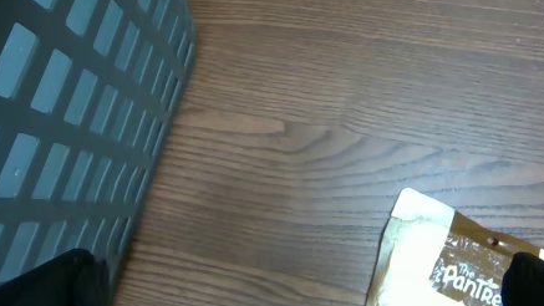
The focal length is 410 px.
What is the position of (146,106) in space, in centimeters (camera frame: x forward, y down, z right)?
(28.4, -3.3, -8.7)

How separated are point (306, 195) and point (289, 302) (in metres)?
0.085

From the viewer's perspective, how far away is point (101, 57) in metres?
0.212

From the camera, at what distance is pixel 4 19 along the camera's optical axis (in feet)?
0.477

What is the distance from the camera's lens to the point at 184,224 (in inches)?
13.60

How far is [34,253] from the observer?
204mm

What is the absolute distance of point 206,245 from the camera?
34.0cm

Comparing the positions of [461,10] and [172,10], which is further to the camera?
[461,10]

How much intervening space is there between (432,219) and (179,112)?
9.15 inches

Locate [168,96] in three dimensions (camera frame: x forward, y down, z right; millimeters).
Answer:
(324, -45, -82)

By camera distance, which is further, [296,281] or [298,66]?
[298,66]

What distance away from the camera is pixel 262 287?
1.078 ft

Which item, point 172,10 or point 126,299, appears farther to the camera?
point 126,299

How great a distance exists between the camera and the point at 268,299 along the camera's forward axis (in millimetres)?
327

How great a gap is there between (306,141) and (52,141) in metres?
0.201

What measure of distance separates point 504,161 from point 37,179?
0.324 m

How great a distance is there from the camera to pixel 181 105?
0.364m

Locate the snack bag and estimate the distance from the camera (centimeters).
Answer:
[456,279], 31.0 centimeters
